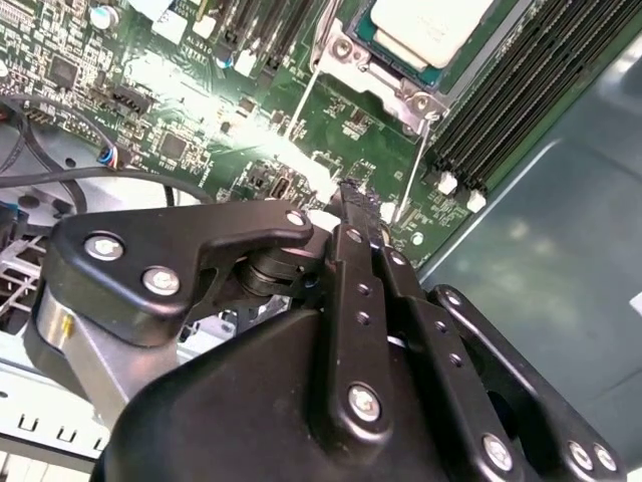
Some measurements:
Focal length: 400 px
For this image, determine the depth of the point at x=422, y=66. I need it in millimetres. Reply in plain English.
It's about 183 mm away.
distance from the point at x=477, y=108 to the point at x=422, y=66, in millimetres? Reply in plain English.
~37 mm
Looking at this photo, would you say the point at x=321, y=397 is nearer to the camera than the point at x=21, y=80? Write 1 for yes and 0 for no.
1
